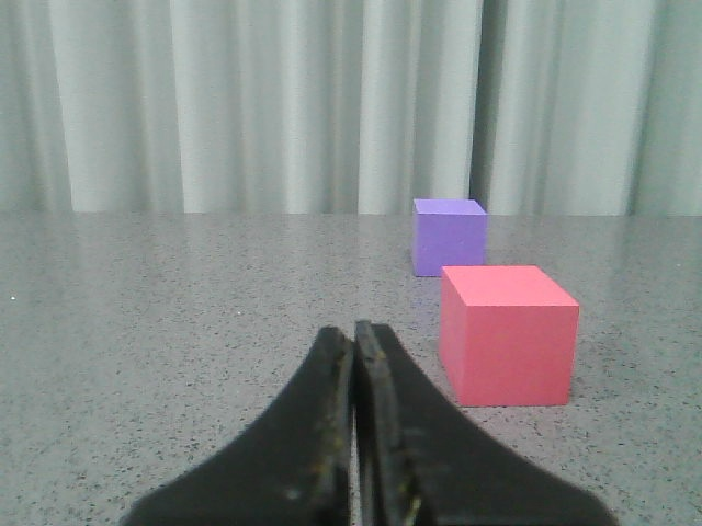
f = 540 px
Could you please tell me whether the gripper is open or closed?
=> It appears closed.
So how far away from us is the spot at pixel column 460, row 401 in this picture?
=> around 11.8 in
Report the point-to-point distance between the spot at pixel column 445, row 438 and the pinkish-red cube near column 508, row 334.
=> around 8.9 in
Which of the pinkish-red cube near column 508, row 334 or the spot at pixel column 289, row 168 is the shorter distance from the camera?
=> the pinkish-red cube near column 508, row 334
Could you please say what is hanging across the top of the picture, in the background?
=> A pale grey curtain.
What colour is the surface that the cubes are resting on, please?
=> Speckled grey.
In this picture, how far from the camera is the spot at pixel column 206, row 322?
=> around 15.5 in
